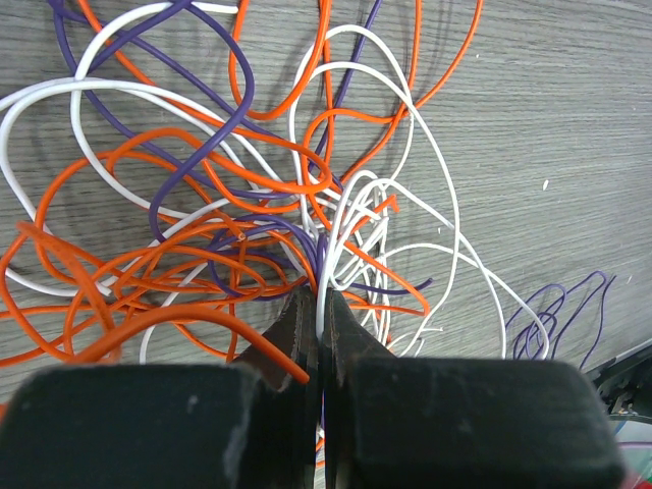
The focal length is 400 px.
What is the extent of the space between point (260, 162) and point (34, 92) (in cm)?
5.8

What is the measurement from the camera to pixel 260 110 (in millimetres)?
130

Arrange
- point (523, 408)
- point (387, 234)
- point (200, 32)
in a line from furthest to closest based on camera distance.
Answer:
point (387, 234)
point (200, 32)
point (523, 408)

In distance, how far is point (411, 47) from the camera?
149 mm

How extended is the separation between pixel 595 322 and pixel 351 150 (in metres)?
0.30

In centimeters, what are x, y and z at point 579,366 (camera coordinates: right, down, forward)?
(22.6, 10.7, 35.5)

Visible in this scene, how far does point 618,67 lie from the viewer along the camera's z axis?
0.22 meters

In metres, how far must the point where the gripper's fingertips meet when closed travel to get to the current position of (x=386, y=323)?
0.06

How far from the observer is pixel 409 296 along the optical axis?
0.661 feet

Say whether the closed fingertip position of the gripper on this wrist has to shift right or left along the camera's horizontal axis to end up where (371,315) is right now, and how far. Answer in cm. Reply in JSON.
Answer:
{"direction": "right", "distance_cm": 2.4}

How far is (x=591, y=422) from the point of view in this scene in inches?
1.24

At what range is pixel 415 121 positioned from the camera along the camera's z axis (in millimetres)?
163

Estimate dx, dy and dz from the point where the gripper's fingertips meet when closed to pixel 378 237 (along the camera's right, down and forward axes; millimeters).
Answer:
(24, -22, 8)

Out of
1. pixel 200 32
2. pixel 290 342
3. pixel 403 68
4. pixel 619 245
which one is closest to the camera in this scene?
pixel 290 342

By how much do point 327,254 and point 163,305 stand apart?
2.33 inches

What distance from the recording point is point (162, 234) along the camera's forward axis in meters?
0.12

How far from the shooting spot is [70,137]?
0.352 feet

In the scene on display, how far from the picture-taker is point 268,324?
0.538ft

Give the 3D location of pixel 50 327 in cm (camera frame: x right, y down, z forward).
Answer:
(-8.6, 2.5, 12.2)

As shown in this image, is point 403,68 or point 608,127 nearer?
point 403,68

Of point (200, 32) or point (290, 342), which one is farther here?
point (200, 32)

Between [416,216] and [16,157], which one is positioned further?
[416,216]

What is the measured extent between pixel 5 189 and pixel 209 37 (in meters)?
0.07

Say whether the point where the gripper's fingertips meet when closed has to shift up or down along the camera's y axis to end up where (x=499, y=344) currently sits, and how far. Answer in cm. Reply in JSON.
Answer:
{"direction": "down", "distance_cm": 4.8}

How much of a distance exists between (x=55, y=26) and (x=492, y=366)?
11.8 cm

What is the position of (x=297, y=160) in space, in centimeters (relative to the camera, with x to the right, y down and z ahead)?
(-0.9, -2.6, 12.3)
